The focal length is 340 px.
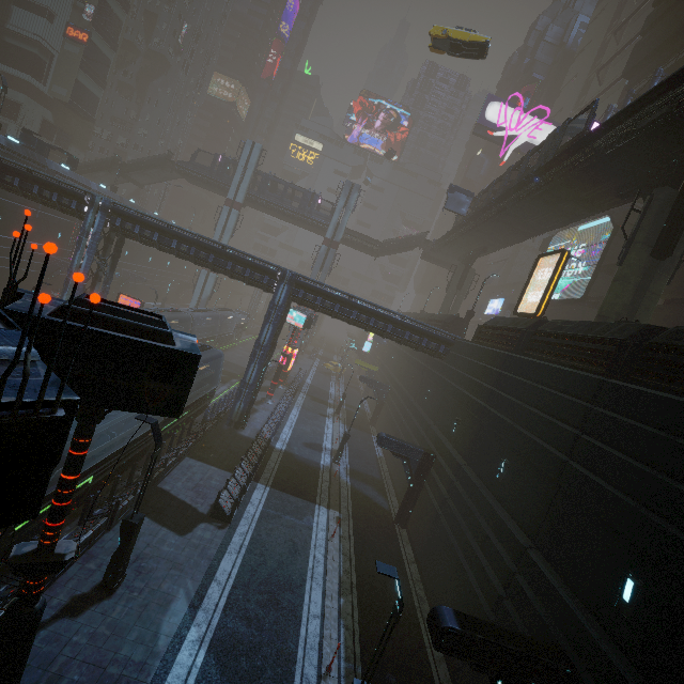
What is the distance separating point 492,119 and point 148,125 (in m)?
63.1

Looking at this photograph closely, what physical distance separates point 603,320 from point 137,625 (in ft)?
69.6

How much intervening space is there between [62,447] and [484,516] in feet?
48.7

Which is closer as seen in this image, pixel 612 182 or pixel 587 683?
pixel 587 683

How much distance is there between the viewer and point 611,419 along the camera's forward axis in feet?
32.4

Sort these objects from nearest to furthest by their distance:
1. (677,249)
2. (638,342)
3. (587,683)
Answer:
(587,683) < (638,342) < (677,249)

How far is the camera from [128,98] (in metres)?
67.1

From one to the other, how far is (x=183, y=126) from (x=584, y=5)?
89.2m

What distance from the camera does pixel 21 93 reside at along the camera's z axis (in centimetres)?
4647

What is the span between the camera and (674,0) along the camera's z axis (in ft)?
107

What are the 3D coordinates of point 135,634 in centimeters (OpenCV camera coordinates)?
(-600, 848, 992)

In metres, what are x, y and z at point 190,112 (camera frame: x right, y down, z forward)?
(-32.42, -49.14, 73.31)

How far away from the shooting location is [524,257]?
53.0m

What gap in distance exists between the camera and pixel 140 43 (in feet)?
209

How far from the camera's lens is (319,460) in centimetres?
2523

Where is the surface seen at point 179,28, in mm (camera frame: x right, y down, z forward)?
(-30098, -57926, 63156)

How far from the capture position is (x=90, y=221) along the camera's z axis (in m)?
23.4

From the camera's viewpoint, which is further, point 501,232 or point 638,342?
point 501,232

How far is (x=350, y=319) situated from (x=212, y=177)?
115 feet

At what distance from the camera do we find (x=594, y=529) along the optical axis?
30.8 feet

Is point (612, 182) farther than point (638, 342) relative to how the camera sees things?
Yes

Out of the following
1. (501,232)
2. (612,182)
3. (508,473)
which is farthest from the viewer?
(501,232)

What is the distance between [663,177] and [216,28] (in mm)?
89267
